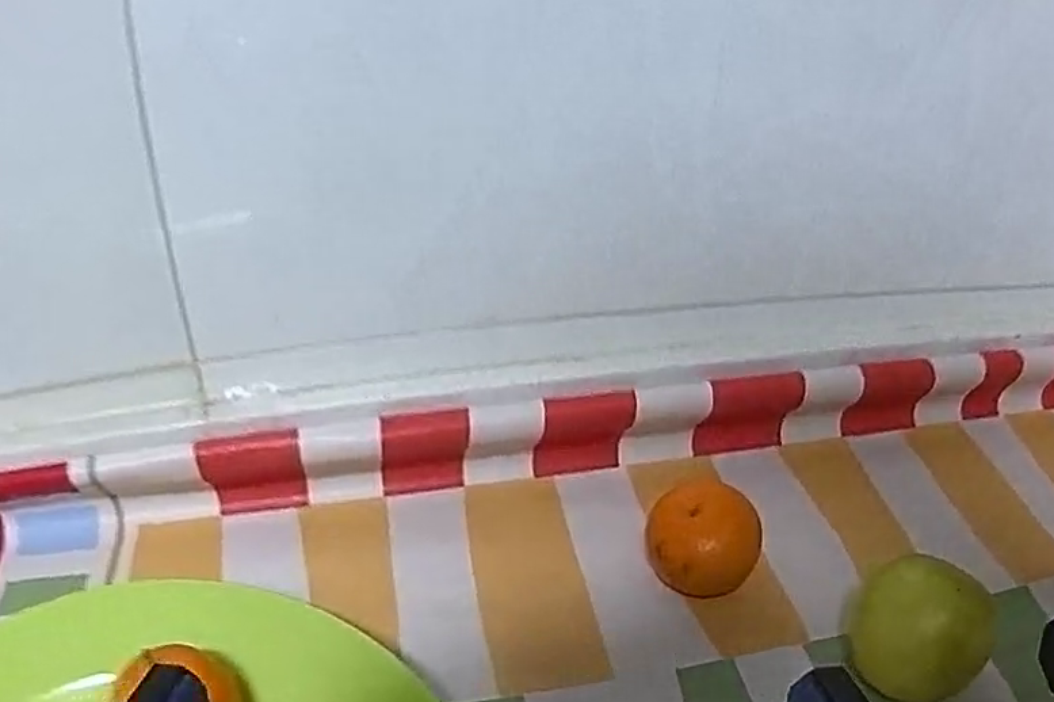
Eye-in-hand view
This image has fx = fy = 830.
<question>in this photo, which way does the small orange fruit at pixel (698, 537) have to slide to end up at the large yellow-green round fruit at pixel (924, 622): right or left?</question>
<answer>Right.</answer>
<question>The small orange fruit at pixel (698, 537) narrower than 5.3 centimeters?</question>
<answer>Yes.</answer>
